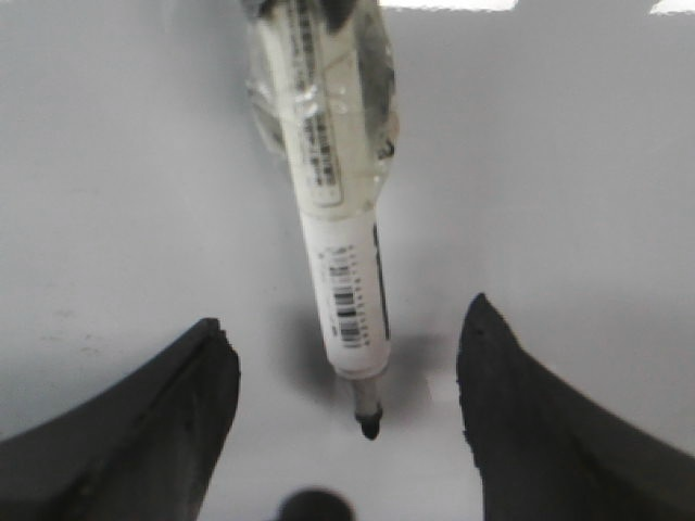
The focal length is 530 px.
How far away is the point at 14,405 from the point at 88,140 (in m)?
0.079

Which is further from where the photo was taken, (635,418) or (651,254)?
(635,418)

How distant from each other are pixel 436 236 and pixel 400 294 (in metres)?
0.019

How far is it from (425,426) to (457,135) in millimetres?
88

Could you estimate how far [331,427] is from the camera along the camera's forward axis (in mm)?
157

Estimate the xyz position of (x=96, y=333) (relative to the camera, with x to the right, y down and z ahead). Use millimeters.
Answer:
(-65, 25, 138)

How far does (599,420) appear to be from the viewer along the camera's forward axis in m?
0.081

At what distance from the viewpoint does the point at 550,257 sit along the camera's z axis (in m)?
0.142

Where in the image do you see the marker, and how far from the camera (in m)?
(338, 262), 0.113 m

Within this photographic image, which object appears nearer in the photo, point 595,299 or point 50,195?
point 50,195

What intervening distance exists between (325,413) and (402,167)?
7.5 cm

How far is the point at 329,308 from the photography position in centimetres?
12.0

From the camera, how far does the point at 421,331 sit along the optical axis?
148 mm

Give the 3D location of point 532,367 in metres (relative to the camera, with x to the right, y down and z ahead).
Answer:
(0.033, 0.023, 0.096)

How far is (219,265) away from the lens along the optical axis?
5.28 inches

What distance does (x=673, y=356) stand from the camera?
0.158m

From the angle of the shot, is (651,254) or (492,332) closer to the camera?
(492,332)

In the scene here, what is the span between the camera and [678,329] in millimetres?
155
